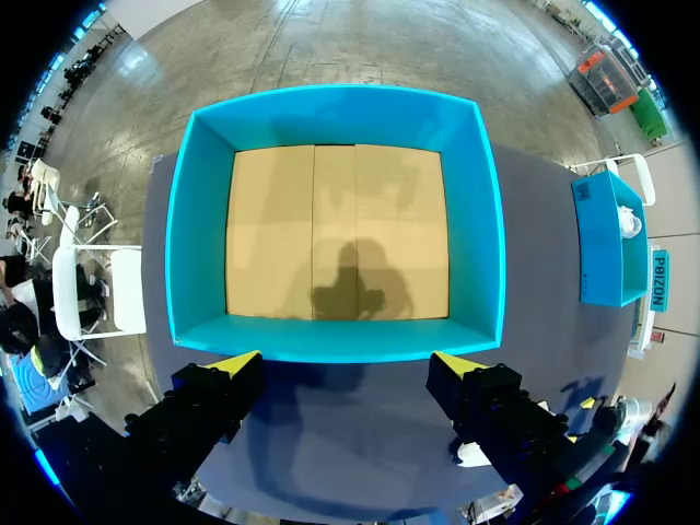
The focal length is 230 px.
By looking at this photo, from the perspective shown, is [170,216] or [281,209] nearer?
[170,216]

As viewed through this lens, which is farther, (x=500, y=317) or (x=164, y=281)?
(x=164, y=281)

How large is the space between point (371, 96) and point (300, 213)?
198 mm

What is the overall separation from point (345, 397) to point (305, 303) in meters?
0.17

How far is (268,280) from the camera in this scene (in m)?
0.34

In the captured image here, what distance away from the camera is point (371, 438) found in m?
0.34

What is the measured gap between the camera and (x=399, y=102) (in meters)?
0.23

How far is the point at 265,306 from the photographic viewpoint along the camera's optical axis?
1.113 feet

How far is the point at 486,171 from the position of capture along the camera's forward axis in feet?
0.70

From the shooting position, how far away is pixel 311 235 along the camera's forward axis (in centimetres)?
34.0

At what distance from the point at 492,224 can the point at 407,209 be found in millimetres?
147

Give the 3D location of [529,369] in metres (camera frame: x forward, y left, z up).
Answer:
(0.346, -0.392, -0.218)

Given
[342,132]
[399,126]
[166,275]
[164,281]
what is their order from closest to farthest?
1. [166,275]
2. [399,126]
3. [342,132]
4. [164,281]

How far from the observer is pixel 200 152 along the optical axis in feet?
0.79

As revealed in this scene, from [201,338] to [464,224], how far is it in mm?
359

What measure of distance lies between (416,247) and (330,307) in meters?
0.16

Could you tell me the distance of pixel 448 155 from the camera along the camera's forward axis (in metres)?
0.31

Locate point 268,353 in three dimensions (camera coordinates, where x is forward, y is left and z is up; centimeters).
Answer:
(20.5, 7.7, -8.3)

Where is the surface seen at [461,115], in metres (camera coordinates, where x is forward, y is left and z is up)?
(0.229, -0.149, 0.202)

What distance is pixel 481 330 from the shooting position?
236 mm

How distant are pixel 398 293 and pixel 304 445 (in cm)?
34.3

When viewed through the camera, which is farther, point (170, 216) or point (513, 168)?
point (513, 168)

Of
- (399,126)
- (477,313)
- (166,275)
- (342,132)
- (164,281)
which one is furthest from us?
(164,281)
